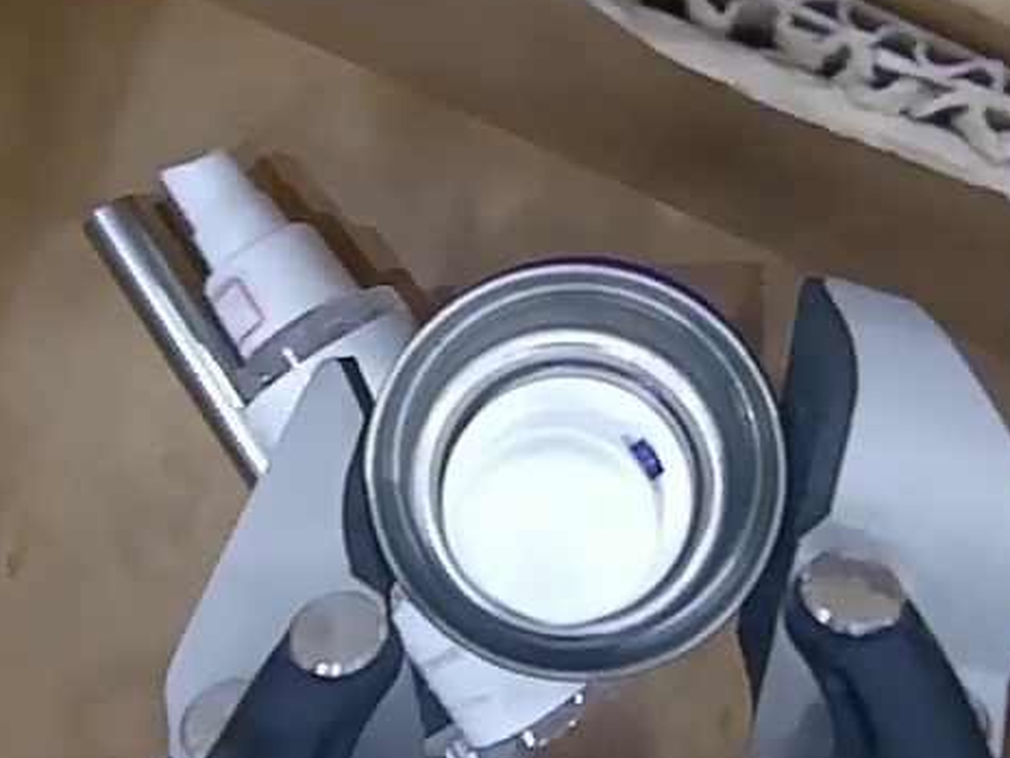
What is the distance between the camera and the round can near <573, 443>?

0.100 metres.

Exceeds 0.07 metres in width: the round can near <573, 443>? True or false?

False.

